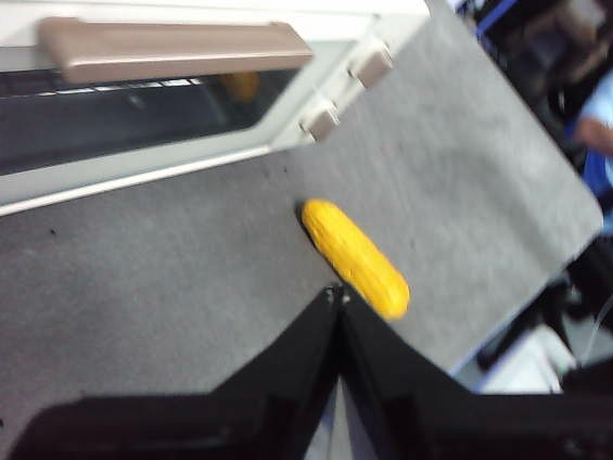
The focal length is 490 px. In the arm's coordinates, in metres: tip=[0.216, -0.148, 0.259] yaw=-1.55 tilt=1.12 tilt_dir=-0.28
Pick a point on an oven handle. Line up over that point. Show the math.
Oven handle: pixel (92, 52)
Spot straight below the gripper: below the picture
Error right in the picture ≈ -0.083 m
Error up in the picture ≈ 0.113 m
Picture right, in the arm's axes = (cos(yaw), sin(yaw)) = (cos(-1.55), sin(-1.55)) = (0.021, -1.000)
Picture up, in the arm's axes = (-sin(yaw), cos(yaw)) = (1.000, 0.021)
Move = error right · picture right + error up · picture up = -0.083 · (0.021, -1.000) + 0.113 · (1.000, 0.021) = (0.111, 0.085) m
Goal = tip + move = (0.216, -0.148) + (0.111, 0.085) = (0.327, -0.063) m
Length of the move = √(0.111² + 0.085²) = 0.140 m
Lined up before the move (within 0.02 m)? 0.140 ≥ 0.02, so no
